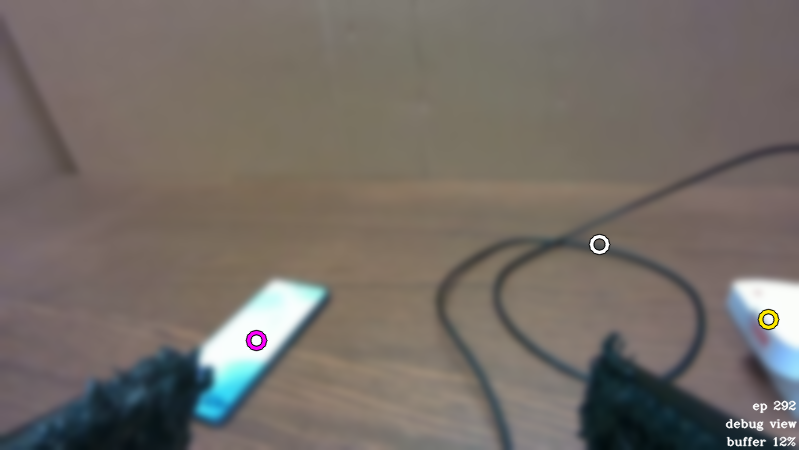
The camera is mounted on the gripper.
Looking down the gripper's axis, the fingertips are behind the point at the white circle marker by 322 millimetres.
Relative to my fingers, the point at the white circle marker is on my right.
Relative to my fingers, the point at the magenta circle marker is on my left.
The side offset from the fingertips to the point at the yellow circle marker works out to 239 millimetres right.
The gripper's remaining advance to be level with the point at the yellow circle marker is 140 millimetres.
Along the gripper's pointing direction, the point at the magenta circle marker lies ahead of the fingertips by 211 millimetres.
